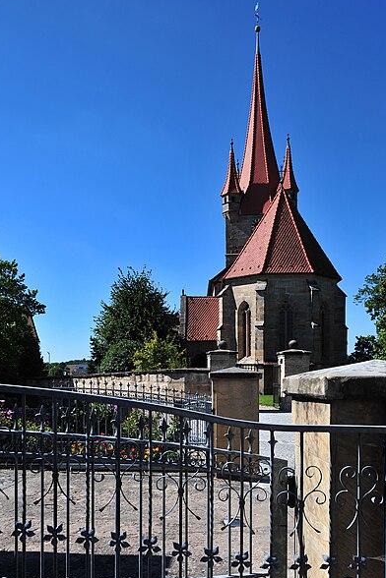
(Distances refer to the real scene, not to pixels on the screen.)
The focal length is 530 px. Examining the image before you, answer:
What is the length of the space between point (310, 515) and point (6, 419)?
33.0ft

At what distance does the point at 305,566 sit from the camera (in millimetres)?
2461

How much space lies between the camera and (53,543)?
279 centimetres

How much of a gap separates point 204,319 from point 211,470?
3577 centimetres

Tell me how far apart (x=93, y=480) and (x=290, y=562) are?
2969mm

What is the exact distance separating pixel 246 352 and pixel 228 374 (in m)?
23.0

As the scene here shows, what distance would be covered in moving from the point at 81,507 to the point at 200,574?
245cm

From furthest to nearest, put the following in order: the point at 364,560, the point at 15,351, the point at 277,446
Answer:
the point at 15,351 > the point at 277,446 > the point at 364,560

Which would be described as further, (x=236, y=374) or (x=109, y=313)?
(x=109, y=313)

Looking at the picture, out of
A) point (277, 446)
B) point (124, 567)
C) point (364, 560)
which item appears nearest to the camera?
point (364, 560)

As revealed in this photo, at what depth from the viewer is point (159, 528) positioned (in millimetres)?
6007

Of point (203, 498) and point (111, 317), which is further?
point (111, 317)

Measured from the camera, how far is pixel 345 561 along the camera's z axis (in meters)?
2.42

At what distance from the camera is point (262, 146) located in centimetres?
4481

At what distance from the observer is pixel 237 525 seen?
6332mm

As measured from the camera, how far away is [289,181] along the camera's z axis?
44798mm

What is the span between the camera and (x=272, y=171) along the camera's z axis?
44163mm

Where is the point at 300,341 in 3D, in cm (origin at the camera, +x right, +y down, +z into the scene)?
(614, 300, 2979)

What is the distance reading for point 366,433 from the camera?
2375mm

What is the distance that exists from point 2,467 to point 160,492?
3.24 m

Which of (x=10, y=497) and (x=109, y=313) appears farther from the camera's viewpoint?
(x=109, y=313)

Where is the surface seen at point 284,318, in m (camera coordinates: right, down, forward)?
(5.21, 1.72, 29.95)

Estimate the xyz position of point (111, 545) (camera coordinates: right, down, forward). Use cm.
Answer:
(-45, 141, 289)
